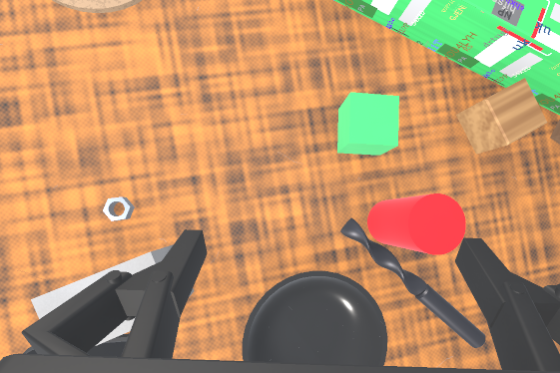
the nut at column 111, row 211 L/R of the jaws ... left
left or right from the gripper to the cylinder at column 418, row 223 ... right
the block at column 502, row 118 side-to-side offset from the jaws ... right by 0.104 m
